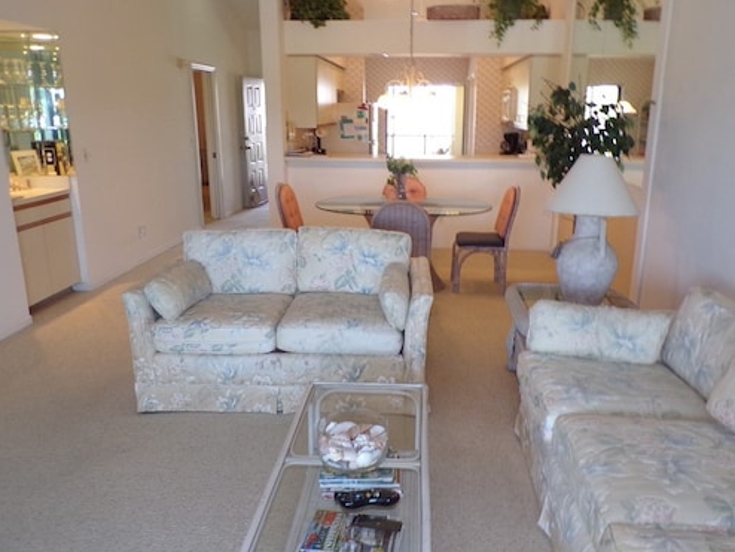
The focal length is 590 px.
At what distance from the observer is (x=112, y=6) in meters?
5.16

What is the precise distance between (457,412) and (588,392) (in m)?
0.92

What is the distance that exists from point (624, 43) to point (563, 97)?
85.5 inches

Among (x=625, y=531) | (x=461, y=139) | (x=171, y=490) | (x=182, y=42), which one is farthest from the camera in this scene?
(x=461, y=139)

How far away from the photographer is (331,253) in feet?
10.7

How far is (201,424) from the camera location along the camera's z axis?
281cm

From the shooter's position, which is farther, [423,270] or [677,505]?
[423,270]

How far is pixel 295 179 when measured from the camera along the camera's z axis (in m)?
6.21

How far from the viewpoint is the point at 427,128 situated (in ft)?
32.0

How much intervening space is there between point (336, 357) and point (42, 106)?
3257mm

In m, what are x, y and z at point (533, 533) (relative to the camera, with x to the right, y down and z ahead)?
(0.58, 0.90, 2.05)

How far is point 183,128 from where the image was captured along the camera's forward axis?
6751 millimetres

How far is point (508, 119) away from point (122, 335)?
578 cm

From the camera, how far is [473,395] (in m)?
3.07

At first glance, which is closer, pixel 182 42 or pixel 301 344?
pixel 301 344

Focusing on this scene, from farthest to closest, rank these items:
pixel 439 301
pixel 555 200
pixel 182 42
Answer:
pixel 182 42 > pixel 439 301 > pixel 555 200

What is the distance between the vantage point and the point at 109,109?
5.15 meters

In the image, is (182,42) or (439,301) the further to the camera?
(182,42)

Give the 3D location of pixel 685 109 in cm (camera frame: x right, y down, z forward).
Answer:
(172, -90, 310)

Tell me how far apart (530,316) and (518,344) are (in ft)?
2.45

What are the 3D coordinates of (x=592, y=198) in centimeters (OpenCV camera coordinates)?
(104, -36, 267)

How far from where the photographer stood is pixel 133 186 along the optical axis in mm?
5628

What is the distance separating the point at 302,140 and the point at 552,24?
3310mm
